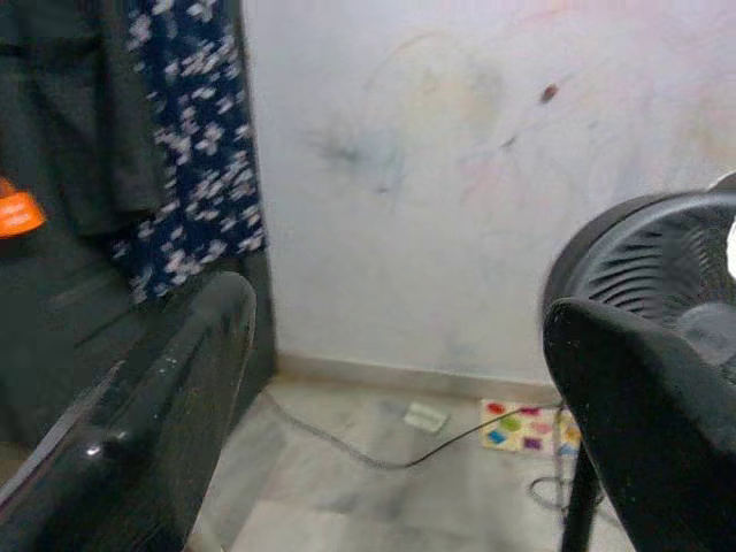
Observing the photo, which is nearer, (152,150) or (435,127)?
(152,150)

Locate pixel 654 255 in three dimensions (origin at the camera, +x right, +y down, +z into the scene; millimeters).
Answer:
(260, -15, 427)

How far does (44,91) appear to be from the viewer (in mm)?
623

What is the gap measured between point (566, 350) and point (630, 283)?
0.393 metres

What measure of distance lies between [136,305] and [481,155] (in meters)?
0.799

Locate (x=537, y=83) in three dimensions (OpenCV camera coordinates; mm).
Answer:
(362, -412, 1015)

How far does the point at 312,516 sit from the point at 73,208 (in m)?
0.731

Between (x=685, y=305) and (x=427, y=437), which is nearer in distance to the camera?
(x=685, y=305)

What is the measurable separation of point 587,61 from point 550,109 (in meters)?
0.114

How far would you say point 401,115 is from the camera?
110.1 centimetres

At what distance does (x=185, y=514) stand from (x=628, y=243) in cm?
44.4

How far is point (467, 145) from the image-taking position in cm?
109.3

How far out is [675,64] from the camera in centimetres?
94.9

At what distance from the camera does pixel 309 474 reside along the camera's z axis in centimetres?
106.3

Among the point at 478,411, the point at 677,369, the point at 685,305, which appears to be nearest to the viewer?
the point at 677,369

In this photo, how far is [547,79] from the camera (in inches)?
39.67

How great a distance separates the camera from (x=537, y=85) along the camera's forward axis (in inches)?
40.02

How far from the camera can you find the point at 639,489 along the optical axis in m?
0.070

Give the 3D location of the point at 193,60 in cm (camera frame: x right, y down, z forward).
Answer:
(-32.6, -39.1, 86.0)

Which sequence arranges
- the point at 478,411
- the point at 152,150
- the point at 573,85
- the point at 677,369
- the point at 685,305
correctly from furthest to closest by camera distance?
the point at 478,411 → the point at 573,85 → the point at 152,150 → the point at 685,305 → the point at 677,369

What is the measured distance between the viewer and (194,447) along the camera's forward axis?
7.1 centimetres

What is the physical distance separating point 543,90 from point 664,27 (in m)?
0.244

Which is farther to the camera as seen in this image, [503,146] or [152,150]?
[503,146]
